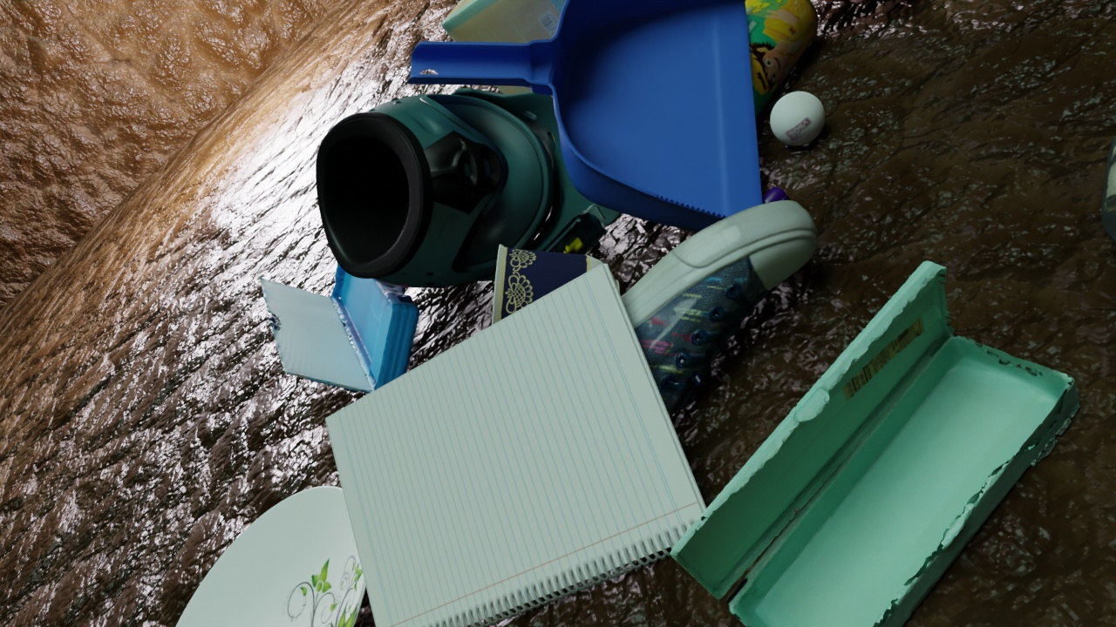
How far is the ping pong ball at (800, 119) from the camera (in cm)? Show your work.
Edge pixels: (797, 91), (797, 147)
Actual span ≈ 4.3 cm
Span in the image = 147 − 91 = 56 px
Focal length ≈ 800 px
Depth = focal length × actual span ÷ span in the image = 800 × 4.3 ÷ 56 = 61.4 cm
